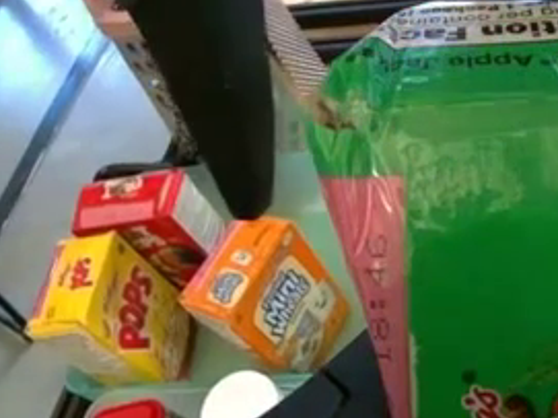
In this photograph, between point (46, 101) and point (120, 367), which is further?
point (46, 101)

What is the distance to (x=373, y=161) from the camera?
63 mm

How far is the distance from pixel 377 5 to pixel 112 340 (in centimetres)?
42.4

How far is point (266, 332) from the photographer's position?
0.42m

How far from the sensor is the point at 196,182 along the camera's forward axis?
61.7cm

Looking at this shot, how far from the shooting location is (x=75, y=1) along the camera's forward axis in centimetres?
277.6

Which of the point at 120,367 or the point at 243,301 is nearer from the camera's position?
the point at 243,301

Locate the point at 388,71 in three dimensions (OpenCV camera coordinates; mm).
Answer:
(11, -14, 67)

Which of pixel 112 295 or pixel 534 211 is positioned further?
pixel 112 295

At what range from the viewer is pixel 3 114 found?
2480 millimetres

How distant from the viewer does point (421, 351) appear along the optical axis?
0.206 ft

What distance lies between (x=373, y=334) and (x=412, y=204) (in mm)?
14

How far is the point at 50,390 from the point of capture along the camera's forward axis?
1689 millimetres

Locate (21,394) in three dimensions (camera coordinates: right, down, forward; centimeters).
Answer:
(-57.6, 43.0, 171.8)

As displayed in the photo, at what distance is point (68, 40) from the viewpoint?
262.7 centimetres

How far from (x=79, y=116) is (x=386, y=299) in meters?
2.37

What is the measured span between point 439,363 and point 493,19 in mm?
38

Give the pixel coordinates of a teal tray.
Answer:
(309,196)
